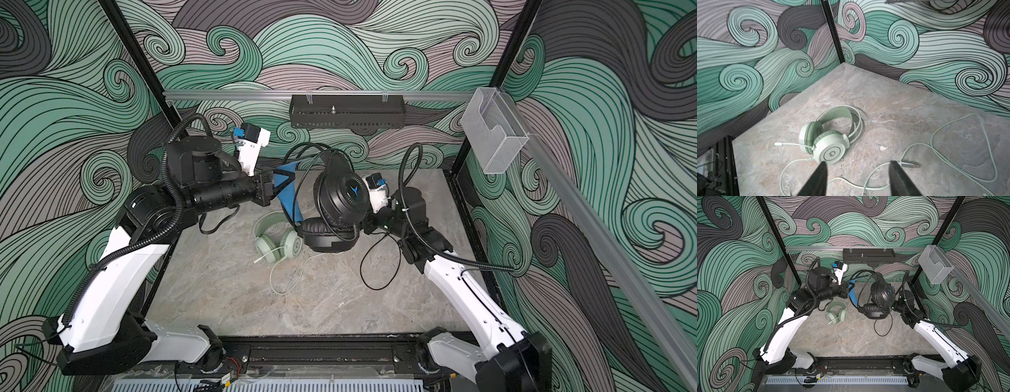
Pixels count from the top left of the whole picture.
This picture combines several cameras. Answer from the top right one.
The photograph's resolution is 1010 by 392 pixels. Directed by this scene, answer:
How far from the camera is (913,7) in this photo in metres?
0.411

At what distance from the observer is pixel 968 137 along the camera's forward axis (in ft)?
1.173

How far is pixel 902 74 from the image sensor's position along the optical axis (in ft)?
1.948

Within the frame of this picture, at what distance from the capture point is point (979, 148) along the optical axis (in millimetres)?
332

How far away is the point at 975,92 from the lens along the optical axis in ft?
1.343

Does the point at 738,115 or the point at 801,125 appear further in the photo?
the point at 738,115

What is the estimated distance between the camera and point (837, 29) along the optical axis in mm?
771

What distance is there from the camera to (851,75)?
2.413 ft

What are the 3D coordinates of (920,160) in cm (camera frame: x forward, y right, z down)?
(35.0, 19.3, 16.8)

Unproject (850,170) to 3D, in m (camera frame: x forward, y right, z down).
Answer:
(0.377, -0.009, 0.207)

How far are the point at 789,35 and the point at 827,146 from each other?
1.912 feet

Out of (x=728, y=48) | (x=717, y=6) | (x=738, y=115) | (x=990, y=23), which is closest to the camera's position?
(x=990, y=23)

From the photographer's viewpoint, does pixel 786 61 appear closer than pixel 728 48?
No

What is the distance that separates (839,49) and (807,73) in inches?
10.30

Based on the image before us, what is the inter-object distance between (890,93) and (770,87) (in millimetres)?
626

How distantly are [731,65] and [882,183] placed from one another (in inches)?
29.06

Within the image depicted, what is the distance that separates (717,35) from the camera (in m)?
0.493
